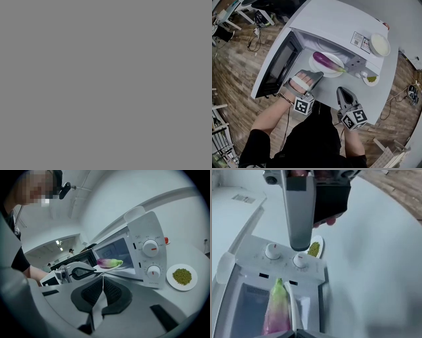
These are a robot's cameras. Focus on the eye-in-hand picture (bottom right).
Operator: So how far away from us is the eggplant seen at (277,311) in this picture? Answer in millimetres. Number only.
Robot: 115
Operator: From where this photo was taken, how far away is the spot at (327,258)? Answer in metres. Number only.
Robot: 0.350
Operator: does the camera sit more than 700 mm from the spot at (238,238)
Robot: Yes
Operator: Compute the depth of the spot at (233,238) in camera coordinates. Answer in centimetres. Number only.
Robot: 130.7
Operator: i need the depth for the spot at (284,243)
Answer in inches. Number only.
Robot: 80.7
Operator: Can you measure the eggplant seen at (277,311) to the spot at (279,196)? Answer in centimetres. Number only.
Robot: 365.8
